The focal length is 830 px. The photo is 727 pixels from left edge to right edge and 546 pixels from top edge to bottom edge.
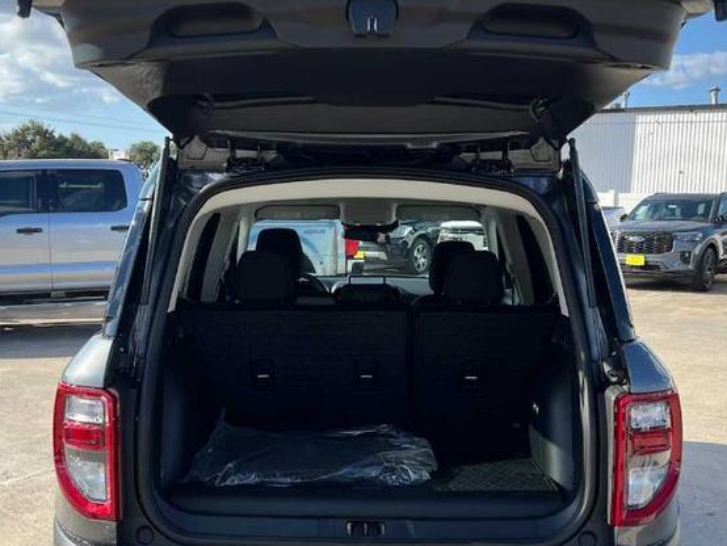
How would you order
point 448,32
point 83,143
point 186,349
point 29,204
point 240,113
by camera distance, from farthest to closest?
1. point 83,143
2. point 29,204
3. point 186,349
4. point 240,113
5. point 448,32

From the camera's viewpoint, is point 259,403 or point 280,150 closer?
point 280,150

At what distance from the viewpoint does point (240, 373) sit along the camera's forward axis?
3472 millimetres

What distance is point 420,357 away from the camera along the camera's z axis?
3469mm

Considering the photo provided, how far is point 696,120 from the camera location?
25.3 metres

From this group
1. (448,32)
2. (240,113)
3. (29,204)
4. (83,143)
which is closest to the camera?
(448,32)

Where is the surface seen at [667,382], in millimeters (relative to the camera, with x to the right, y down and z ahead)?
(868, 314, 2376)

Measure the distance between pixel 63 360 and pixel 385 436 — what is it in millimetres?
5827

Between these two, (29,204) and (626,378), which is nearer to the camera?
(626,378)

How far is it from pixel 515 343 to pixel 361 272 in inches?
57.1

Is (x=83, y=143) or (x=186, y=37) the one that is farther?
(x=83, y=143)

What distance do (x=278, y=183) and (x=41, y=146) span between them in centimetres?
6659

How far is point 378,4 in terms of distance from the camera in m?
2.01

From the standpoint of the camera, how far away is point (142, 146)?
205 feet

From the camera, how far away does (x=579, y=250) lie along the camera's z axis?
2.62 meters

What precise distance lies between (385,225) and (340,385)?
1017 millimetres

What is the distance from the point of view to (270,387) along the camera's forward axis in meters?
3.50

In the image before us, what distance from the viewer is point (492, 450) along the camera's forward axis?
3.27 metres

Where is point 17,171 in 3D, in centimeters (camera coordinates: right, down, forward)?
(-387, -113, 941)

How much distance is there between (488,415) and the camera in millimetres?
3467

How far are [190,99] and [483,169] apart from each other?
3.24 feet

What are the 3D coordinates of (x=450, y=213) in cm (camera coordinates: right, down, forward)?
(42, -29, 408)

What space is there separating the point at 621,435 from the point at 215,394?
5.79ft
